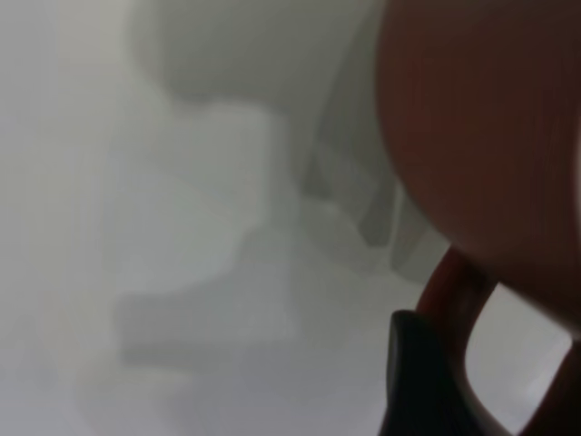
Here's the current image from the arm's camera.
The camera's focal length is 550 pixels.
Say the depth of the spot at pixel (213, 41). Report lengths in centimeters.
14.5
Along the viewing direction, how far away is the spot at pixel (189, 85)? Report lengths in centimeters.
14.9
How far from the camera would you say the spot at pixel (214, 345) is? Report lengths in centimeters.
17.4
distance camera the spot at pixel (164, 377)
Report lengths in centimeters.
17.7
